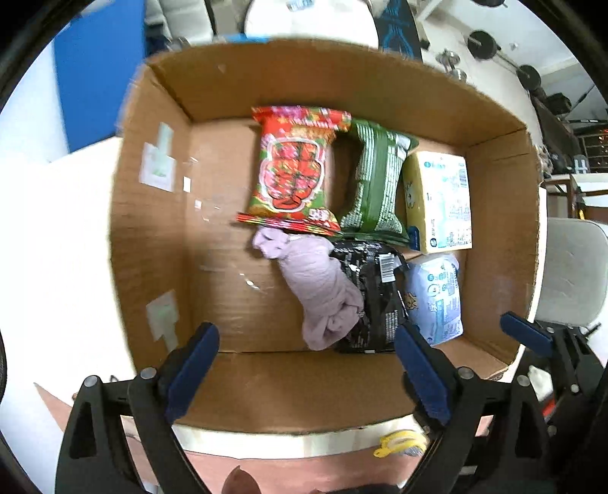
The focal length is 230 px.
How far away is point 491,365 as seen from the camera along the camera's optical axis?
0.155 metres

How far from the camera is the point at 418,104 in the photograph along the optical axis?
0.488 ft

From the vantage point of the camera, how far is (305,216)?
17.6 cm

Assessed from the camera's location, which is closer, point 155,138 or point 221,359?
point 155,138

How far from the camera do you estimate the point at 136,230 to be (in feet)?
0.391

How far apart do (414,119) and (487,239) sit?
0.484ft

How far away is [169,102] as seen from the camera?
0.124m

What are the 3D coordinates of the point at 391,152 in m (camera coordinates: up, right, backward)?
(0.085, 0.069, -0.166)

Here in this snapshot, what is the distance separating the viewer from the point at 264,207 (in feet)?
0.574

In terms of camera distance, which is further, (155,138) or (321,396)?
(321,396)

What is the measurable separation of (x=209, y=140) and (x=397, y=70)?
0.173 meters

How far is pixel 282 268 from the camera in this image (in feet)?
0.596

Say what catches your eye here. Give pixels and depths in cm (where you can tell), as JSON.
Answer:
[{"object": "red snack bag", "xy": [295, 167], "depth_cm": 16.8}, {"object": "pale blue tissue pack", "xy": [437, 296], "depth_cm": 19.2}, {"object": "crumpled lilac cloth", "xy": [319, 289], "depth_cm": 17.7}, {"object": "blue board", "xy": [99, 76]}, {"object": "yellow-and-white tissue pack", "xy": [441, 201], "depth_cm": 17.4}, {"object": "green packet", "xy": [374, 179], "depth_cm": 16.7}]

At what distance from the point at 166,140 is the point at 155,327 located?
13.8cm

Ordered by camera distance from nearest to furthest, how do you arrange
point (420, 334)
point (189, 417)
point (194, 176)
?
point (420, 334), point (189, 417), point (194, 176)

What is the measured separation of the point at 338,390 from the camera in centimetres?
16.0

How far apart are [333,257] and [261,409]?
0.130 metres

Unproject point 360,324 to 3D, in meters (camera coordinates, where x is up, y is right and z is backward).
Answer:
(-0.062, 0.050, -0.206)
